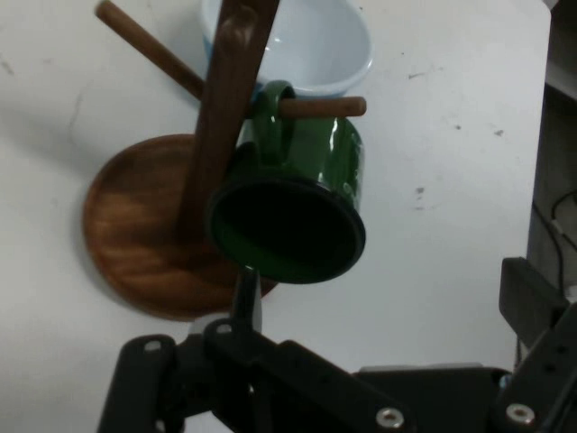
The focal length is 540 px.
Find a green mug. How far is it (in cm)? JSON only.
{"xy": [283, 216], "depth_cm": 34.9}
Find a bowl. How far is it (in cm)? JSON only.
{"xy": [319, 47], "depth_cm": 48.9}
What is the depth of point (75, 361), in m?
0.32
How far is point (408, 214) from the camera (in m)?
0.46
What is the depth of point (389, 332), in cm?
39.6
